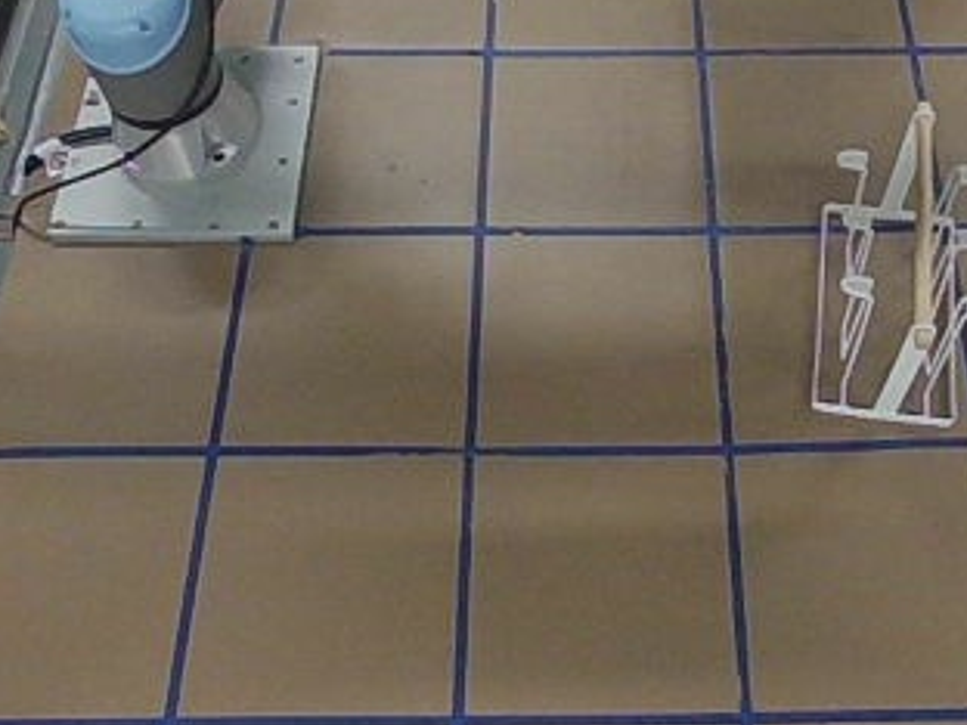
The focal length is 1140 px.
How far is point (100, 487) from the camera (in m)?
1.046
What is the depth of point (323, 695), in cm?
95.5
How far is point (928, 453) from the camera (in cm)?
105.7
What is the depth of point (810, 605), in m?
0.991
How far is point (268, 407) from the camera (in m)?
1.086
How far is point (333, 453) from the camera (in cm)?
106.1
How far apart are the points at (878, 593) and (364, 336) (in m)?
0.535
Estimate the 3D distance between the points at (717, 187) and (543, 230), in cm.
18.9
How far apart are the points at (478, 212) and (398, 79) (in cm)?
20.5
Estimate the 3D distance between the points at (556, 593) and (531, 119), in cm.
51.9
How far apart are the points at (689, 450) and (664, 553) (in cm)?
9.9
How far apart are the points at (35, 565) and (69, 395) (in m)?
0.163
